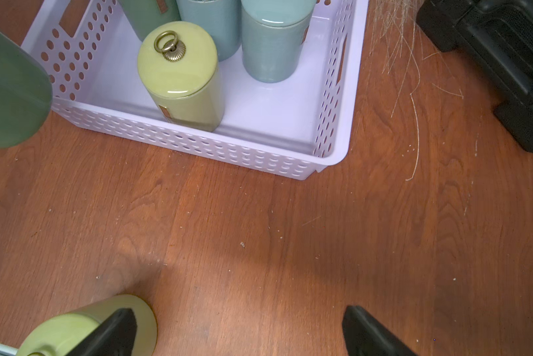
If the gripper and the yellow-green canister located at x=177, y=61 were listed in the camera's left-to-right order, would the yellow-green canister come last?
No.
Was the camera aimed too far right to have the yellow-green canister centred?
Yes.
